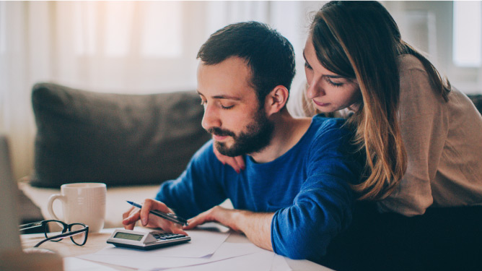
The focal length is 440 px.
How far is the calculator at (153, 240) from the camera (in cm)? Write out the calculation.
Edges: (109, 237), (189, 241)
Actual size ≈ 16.3 cm
Size in the image = √((189 - 109)² + (241 - 237)²) = 80 px
Depth = focal length · actual size / size in the image = 440 · 16.3 / 80 = 89.7 cm
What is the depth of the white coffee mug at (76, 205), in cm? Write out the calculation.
Edges: (47, 208), (106, 208)
Actual size ≈ 13.7 cm
Size in the image = 106 - 47 = 59 px
Depth = focal length · actual size / size in the image = 440 · 13.7 / 59 = 102.2 cm
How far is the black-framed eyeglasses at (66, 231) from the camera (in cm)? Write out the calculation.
Edges: (19, 230), (89, 228)
Actual size ≈ 15.4 cm
Size in the image = √((89 - 19)² + (230 - 228)²) = 70 px
Depth = focal length · actual size / size in the image = 440 · 15.4 / 70 = 96.8 cm
